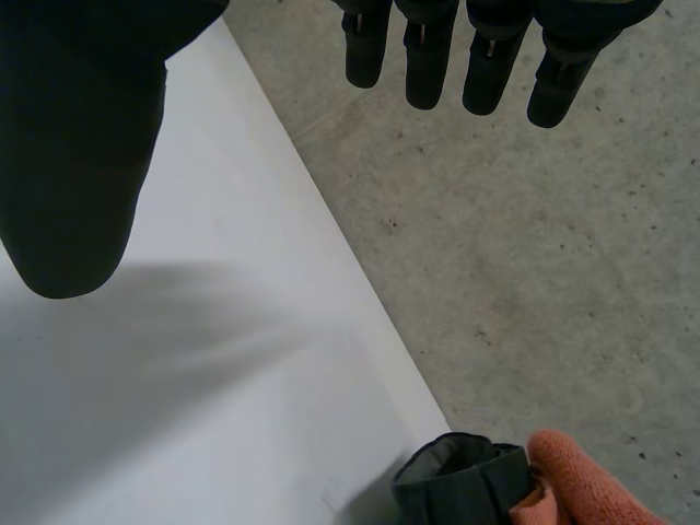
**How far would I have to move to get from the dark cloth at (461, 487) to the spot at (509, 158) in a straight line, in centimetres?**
Around 49.6 cm.

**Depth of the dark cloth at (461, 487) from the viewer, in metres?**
Around 0.220 m.

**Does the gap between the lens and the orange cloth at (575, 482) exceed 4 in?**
Yes.

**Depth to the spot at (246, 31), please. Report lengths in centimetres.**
Around 73.2 cm.

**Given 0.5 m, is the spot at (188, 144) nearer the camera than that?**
Yes.

